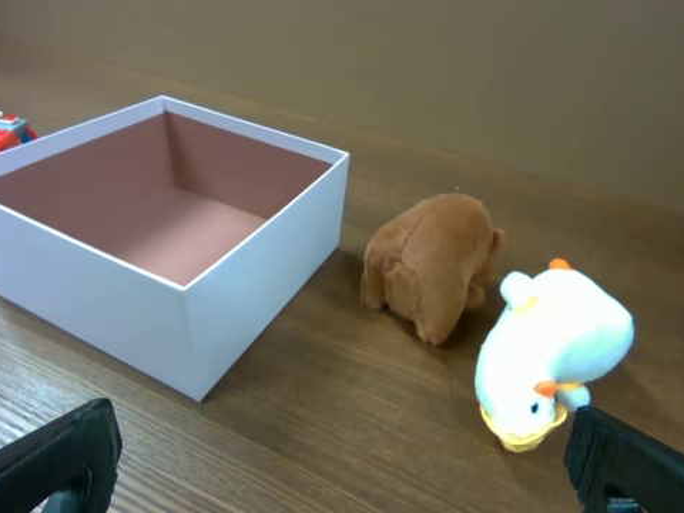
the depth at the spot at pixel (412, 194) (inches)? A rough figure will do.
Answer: Approx. 20 inches
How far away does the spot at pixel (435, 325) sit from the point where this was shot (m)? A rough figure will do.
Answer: Approx. 0.32 meters
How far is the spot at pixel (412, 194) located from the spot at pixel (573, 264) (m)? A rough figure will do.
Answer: Approx. 0.18 meters
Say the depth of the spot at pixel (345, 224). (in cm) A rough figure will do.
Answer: Approx. 45 centimeters
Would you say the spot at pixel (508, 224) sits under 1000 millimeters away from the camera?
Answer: Yes
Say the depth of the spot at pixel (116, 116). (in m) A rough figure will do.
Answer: Approx. 0.38 meters
